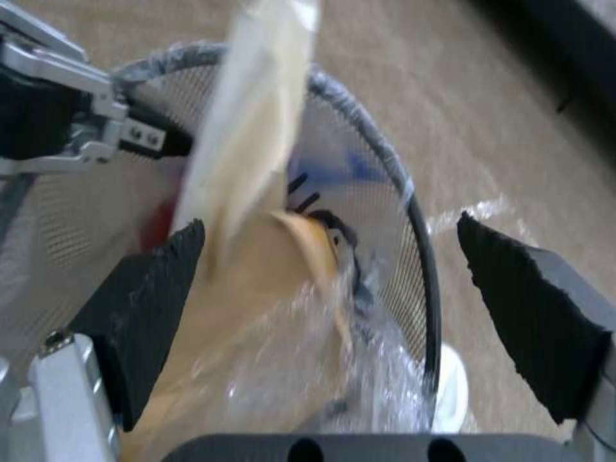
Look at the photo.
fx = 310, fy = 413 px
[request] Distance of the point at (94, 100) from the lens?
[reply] 16.7 cm
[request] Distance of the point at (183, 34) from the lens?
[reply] 63.5 cm
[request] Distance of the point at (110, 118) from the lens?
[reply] 18.0 cm
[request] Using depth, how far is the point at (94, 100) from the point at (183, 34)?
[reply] 54.8 cm
